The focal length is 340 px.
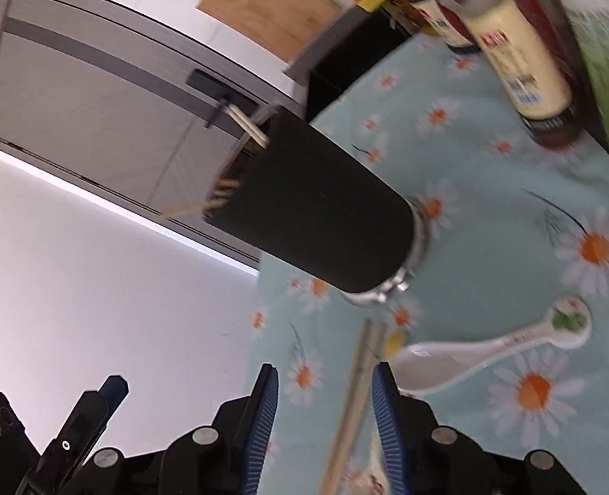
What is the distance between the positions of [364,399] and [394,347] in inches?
2.01

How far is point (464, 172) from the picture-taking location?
0.913ft

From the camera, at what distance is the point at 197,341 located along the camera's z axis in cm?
151.0

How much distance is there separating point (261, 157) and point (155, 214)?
1546 millimetres

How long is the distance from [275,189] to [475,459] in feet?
0.633

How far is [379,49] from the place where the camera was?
0.855 meters

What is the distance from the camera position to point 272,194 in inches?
8.73

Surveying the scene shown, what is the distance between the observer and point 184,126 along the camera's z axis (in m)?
1.212

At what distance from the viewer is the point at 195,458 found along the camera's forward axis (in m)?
0.065

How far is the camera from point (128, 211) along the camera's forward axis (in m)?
1.538

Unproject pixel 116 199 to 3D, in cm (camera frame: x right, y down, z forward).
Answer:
(-93.4, -26.6, 147.3)

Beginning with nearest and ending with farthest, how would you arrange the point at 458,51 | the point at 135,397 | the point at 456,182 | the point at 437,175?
the point at 456,182 → the point at 437,175 → the point at 458,51 → the point at 135,397

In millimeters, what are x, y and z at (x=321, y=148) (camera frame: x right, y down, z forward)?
(12, -72, 237)

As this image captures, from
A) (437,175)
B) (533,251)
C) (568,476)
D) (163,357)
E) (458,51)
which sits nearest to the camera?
(568,476)

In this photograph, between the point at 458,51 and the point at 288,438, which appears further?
the point at 458,51

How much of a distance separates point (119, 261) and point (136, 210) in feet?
0.900

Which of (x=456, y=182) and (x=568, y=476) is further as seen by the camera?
(x=456, y=182)

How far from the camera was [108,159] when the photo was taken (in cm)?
130.0

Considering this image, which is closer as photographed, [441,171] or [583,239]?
[583,239]

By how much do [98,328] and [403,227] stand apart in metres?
1.412

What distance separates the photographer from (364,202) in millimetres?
254

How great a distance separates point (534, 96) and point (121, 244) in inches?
66.11

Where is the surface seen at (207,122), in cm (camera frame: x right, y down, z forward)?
(-35.8, -46.9, 115.1)
